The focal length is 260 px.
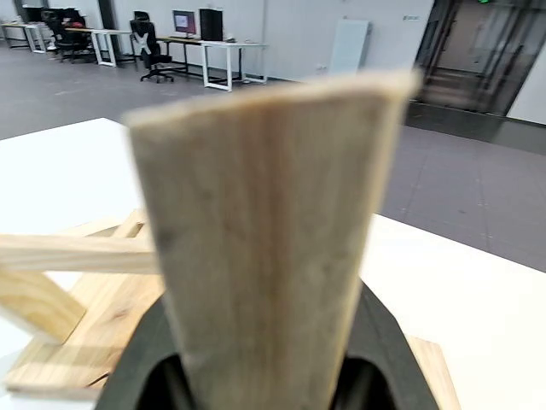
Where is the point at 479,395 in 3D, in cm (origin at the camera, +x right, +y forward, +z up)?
(18.6, 22.9, -15.7)

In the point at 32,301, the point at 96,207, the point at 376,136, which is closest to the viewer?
the point at 376,136

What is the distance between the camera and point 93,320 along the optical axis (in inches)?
9.38

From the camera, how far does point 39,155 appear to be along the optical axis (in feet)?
1.789

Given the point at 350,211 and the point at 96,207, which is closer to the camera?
the point at 350,211

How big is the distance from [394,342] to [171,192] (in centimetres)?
6.0

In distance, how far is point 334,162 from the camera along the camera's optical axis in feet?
0.142

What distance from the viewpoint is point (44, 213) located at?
1.272 feet

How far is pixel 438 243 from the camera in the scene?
401 mm

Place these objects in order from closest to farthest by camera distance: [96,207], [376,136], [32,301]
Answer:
[376,136]
[32,301]
[96,207]

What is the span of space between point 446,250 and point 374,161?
0.424 metres

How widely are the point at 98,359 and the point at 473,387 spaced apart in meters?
0.331

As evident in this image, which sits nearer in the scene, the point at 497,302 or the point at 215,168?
the point at 215,168

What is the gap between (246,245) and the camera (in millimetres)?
48

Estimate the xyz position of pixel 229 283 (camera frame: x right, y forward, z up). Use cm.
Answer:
(-0.8, 5.0, -1.2)

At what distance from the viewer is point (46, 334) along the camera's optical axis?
0.682 feet

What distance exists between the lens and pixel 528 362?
0.257 meters

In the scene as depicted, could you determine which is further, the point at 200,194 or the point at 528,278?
the point at 528,278

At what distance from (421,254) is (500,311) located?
107 millimetres

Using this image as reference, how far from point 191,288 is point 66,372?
0.238 metres

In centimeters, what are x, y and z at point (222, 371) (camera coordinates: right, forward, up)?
(-1.2, 6.2, -3.6)

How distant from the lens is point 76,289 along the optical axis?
0.861ft

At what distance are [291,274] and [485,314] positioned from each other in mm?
366
